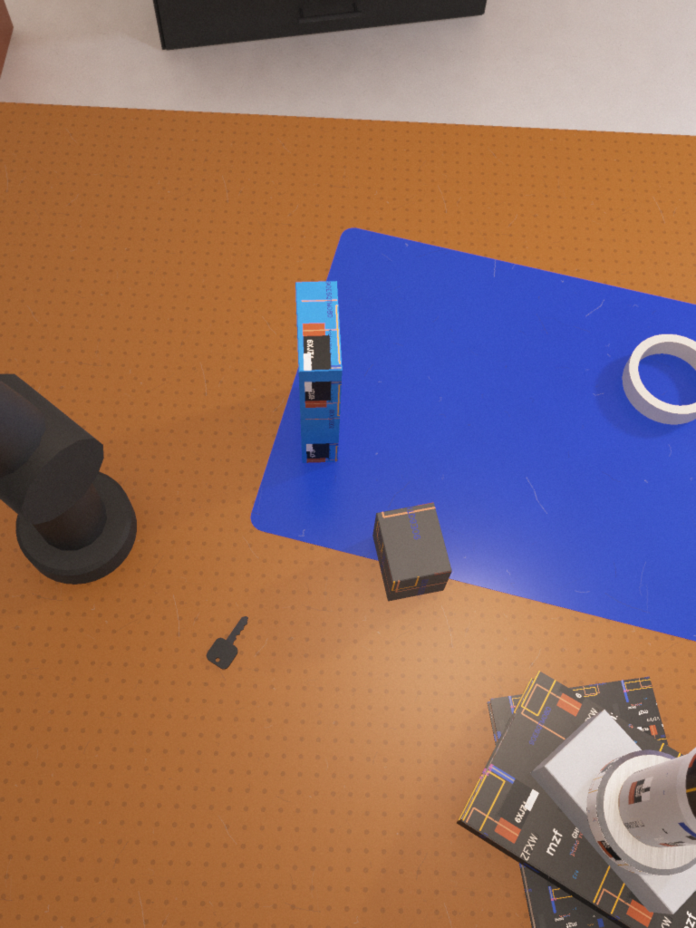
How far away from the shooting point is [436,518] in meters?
0.824

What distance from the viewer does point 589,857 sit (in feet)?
2.375

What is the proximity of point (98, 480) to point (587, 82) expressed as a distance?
5.188 feet

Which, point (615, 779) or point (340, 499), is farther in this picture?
point (340, 499)

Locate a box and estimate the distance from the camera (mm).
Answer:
(319,370), 746 mm

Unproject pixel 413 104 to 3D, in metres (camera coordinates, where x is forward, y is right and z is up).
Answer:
(1.928, 0.139, 0.759)

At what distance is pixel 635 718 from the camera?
80.1 centimetres

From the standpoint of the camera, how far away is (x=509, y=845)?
72.6 cm

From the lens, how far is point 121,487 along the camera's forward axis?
895mm

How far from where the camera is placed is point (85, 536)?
814mm

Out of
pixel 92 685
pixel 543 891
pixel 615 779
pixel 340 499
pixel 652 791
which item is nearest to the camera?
pixel 652 791

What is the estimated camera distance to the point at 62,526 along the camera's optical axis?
777mm

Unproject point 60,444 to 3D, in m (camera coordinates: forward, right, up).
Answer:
(0.664, -0.209, 0.014)

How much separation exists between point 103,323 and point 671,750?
0.690 meters

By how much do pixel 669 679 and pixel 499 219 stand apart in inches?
21.04

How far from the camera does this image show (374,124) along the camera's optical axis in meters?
1.098

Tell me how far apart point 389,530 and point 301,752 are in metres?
0.208

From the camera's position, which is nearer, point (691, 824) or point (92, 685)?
point (691, 824)
